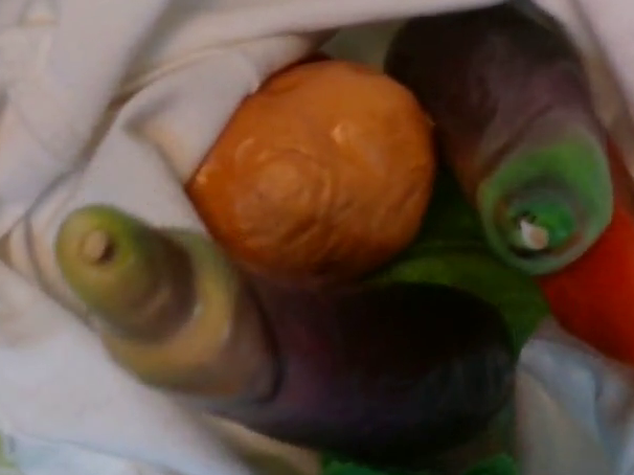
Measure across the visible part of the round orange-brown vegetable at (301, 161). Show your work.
Real size ≈ 5.8 cm
Edge pixels: (232, 116), (414, 235)
Size in pixels = √((414 − 232)² + (235 − 116)²) = 217 px
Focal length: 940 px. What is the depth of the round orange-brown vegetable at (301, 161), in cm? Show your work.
Distance = focal length × real size ÷ size in pixels = 940 × 5.8 ÷ 217 = 25.1 cm
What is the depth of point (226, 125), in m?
0.248
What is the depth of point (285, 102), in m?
0.245
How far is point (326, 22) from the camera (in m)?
0.244
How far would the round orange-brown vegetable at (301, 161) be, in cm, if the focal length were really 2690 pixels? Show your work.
Distance = focal length × real size ÷ size in pixels = 2690 × 5.8 ÷ 217 = 71.9 cm
